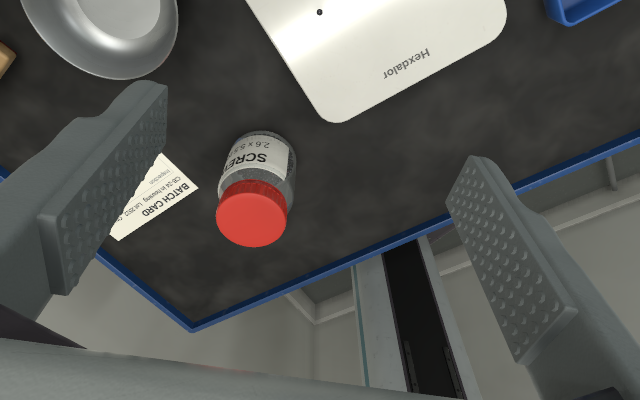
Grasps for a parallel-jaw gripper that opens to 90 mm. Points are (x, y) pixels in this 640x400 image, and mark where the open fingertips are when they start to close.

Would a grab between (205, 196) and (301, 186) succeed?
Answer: Yes

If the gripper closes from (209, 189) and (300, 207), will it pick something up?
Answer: Yes

